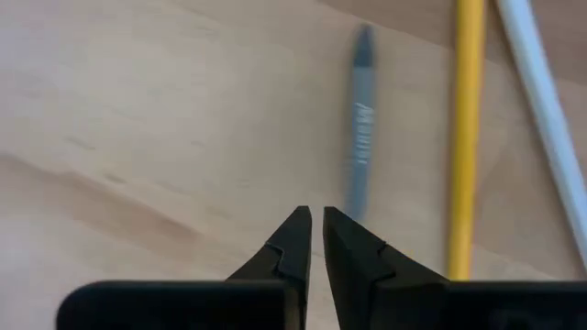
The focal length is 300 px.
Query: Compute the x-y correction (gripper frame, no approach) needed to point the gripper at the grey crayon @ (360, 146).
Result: right by 17 mm, up by 21 mm
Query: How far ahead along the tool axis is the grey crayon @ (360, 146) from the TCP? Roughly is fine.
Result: 19 mm
